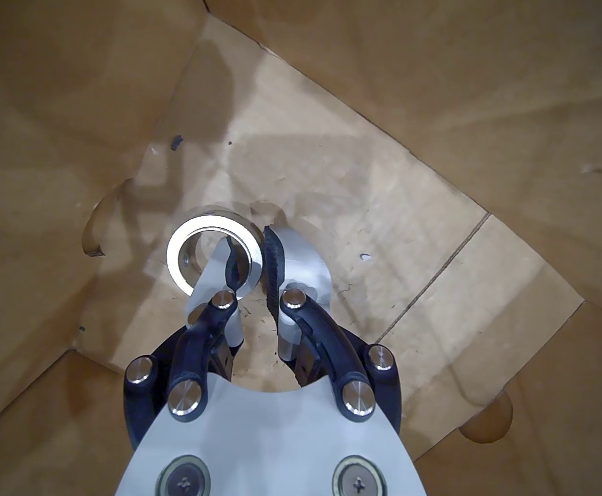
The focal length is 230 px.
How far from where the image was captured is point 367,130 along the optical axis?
0.357 ft

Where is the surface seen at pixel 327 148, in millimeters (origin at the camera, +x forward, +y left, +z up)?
(109, -12, 48)

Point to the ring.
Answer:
[175, 255]

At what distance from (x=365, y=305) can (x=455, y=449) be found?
0.545 feet

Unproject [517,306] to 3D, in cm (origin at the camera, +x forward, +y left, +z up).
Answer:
(15.0, -14.1, -3.8)

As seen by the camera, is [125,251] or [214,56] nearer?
[214,56]

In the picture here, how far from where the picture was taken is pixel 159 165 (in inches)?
4.19

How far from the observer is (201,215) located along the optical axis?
113mm

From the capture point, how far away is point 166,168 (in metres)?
0.11

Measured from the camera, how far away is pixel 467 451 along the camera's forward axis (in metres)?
0.18

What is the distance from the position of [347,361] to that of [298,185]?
0.08 m

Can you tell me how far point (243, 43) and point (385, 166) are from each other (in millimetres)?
86

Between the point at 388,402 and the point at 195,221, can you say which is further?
the point at 195,221

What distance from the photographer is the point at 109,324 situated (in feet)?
0.42

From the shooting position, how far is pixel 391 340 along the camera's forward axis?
5.88 inches

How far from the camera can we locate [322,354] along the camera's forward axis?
0.07 metres

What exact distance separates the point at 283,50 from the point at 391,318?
0.15 meters

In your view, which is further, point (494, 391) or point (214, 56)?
point (494, 391)
